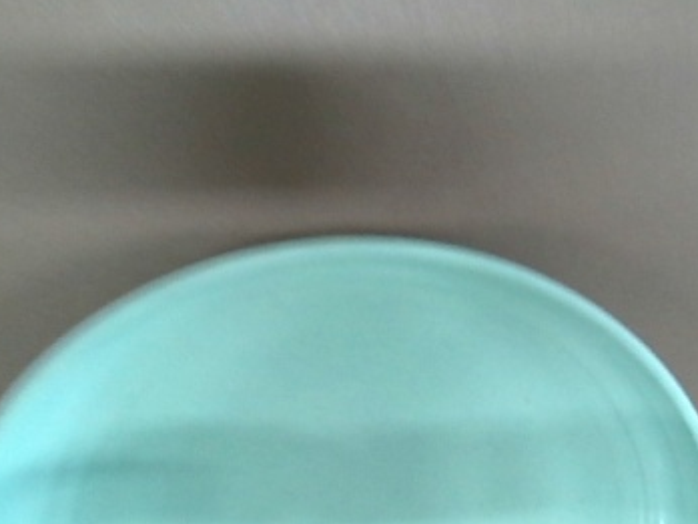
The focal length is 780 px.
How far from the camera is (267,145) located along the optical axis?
187mm

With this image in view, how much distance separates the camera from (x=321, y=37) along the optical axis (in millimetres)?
181

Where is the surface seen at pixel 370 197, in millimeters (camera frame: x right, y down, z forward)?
(5, -15, 191)

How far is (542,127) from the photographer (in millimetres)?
188

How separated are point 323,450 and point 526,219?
80mm

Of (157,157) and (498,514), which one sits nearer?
(157,157)

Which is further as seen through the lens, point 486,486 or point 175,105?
point 486,486

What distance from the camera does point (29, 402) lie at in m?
0.176

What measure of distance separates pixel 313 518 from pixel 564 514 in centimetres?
7.0

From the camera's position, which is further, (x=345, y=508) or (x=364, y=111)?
(x=345, y=508)

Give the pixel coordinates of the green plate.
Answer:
[345,388]

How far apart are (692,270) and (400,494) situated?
0.099m

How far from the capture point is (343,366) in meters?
0.197

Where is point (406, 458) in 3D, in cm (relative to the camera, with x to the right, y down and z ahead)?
(1.5, 5.3, 20.6)

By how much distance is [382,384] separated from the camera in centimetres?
19.9

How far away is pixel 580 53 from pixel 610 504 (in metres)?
0.121

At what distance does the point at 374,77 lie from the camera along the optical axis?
18.4 centimetres

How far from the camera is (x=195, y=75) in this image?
18.2 cm
